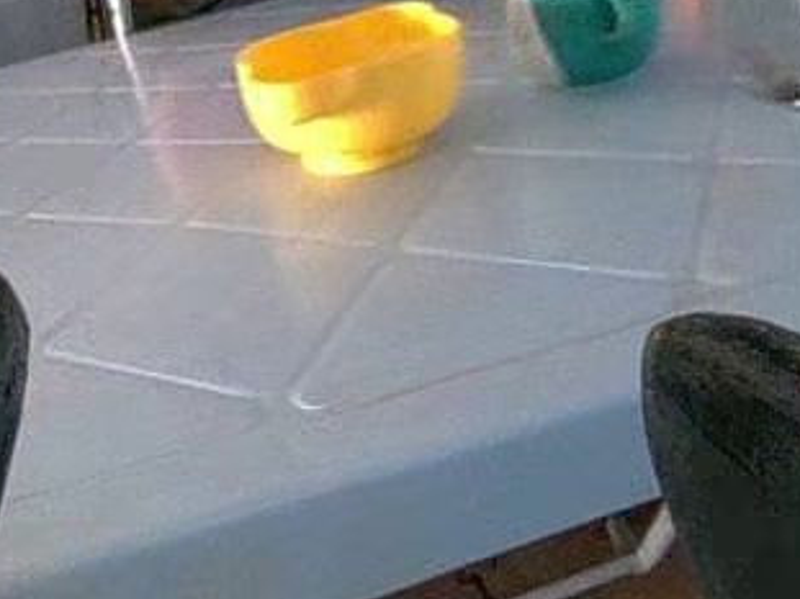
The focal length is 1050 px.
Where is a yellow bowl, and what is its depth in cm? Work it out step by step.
Pixel: (348, 91)
Opposite edges: (252, 122), (462, 63)
Apparent size = √((462 − 252)² + (122 − 63)²) = 218 px
Physical size ≈ 9.3 cm
Depth = focal length × physical size / apparent size = 1050 × 9.3 / 218 = 44.8 cm
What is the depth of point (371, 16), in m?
0.512
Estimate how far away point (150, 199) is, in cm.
48.6
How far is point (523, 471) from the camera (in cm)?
26.8
